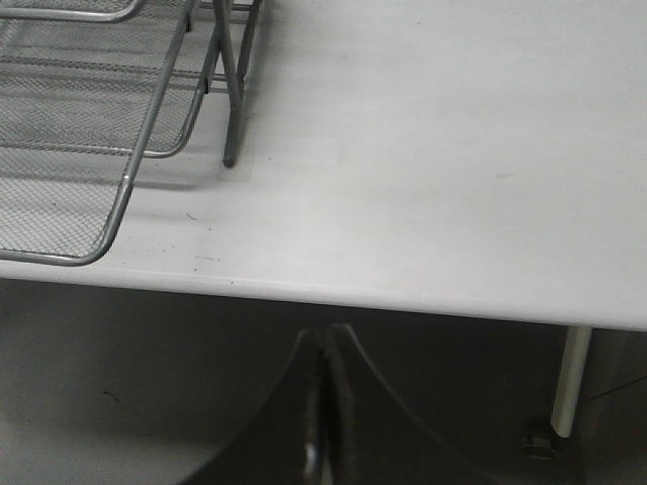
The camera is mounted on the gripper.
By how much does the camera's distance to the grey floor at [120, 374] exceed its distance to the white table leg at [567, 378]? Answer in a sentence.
The grey floor at [120, 374] is farther from the camera than the white table leg at [567, 378] by 27.9 cm.
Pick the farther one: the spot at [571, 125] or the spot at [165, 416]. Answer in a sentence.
Between the spot at [165, 416] and the spot at [571, 125], the one that lies farther from the camera is the spot at [165, 416].
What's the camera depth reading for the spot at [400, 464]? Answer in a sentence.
The spot at [400, 464] is at a depth of 6.3 cm.
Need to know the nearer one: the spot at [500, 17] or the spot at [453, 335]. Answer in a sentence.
Of the spot at [500, 17] and the spot at [453, 335], nearest the camera position is the spot at [500, 17].
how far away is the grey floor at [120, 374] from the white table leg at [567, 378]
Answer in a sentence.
A straight line from the white table leg at [567, 378] to the grey floor at [120, 374] would be 89.8 cm long.
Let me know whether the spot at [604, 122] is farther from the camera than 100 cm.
No.
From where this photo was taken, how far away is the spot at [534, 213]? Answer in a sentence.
Along the camera's viewing axis, the spot at [534, 213] is 42.1 cm out.
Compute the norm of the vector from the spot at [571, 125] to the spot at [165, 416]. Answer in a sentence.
The distance of the spot at [571, 125] from the spot at [165, 416] is about 96.2 cm.
